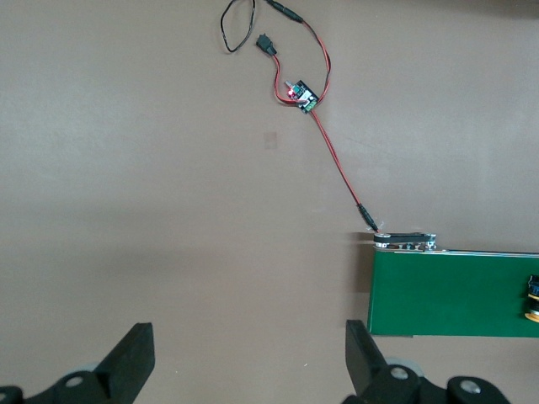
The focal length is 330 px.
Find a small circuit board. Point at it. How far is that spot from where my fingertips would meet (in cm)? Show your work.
Where the fingertips would meet: at (251, 328), depth ≈ 16.4 cm
Small circuit board: at (298, 92), depth ≈ 56.6 cm
Forward = object depth - fingertip depth = 56.6 - 16.4 = 40.2 cm
Right of the fingertips ≈ 5.6 cm
Down from the fingertips ≈ -26.0 cm
Total distance = √(forward² + right² + down²) = √(40.2² + 5.6² + (-26.0)²) = 48.2 cm
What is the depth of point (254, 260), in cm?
60.9
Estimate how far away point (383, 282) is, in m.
0.557
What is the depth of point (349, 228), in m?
0.612
